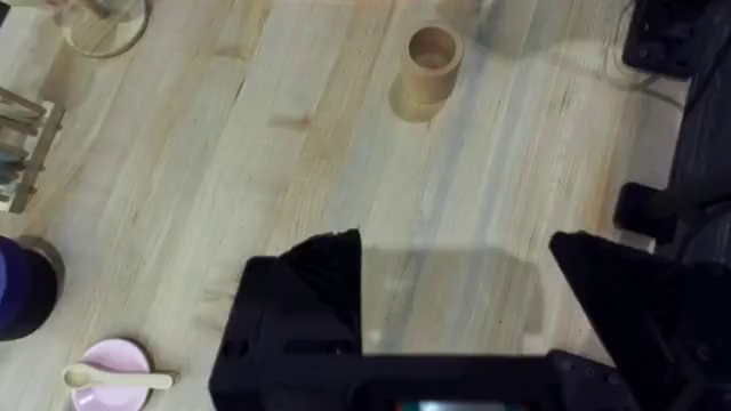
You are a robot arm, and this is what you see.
[request] What's the distance to the pink plate seen at (112, 353) from the camera position, in mm?
[reply] 404
[request] Is the spot at pixel (105, 133) further back in the scene than the dark blue tub seen at (23, 285)? (Y/N)
[reply] Y.
[request] What depth would a depth sensor at the camera report for the spot at pixel (568, 152), in mm?
[reply] 418
[request] Work out how far the spot at pixel (80, 145) is from the camera's viewpoint. (Unit: mm)
[reply] 461
